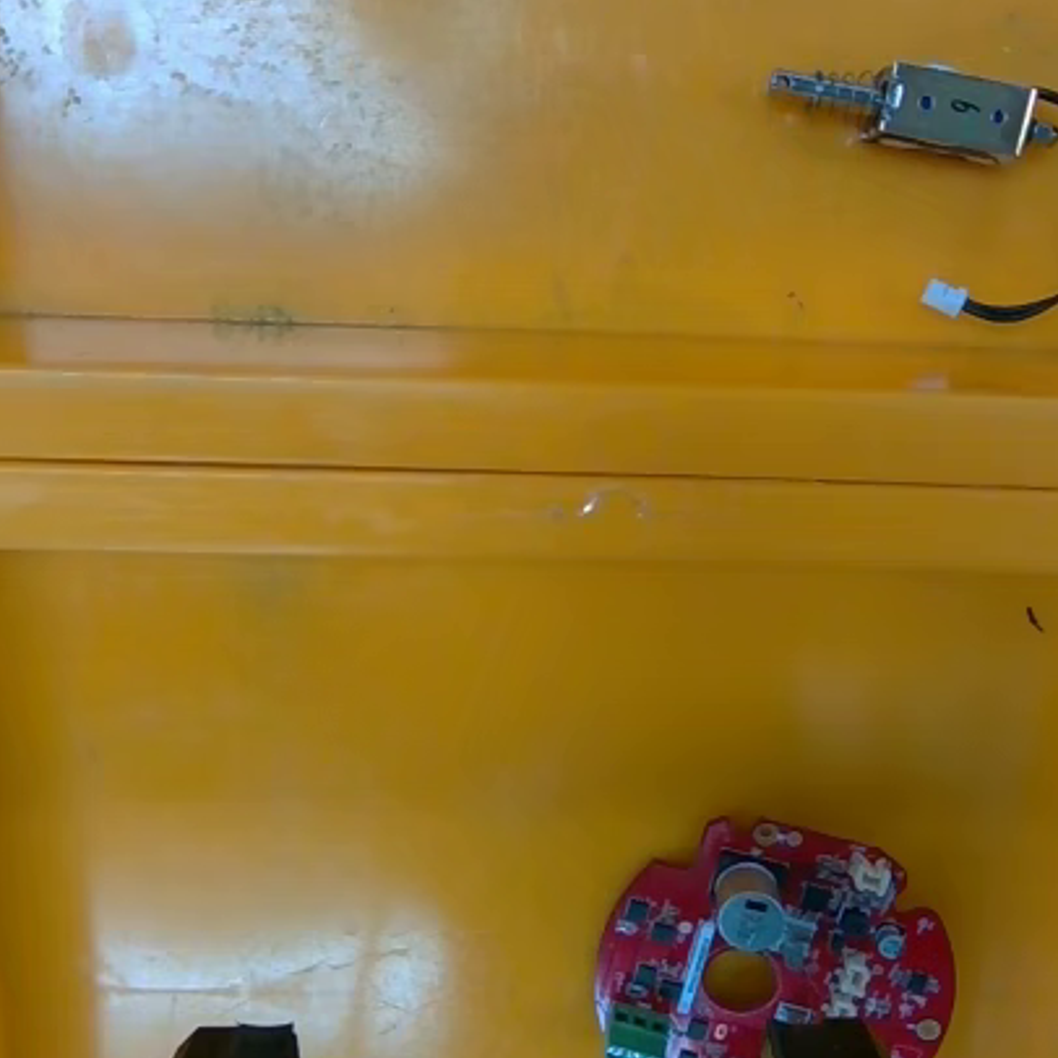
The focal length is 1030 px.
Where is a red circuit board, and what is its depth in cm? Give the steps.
Location: (843, 936)
Opposite edges: (598, 983), (944, 933)
Apparent size = sqrt((944 - 598)^2 + (983 - 933)^2) = 350 px
Real size ≈ 8.9 cm
Distance from the camera = focal length * real size / apparent size = 1030 * 8.9 / 350 = 26.2 cm
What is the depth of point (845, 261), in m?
0.225
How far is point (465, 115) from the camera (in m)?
0.214
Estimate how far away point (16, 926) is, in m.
0.265
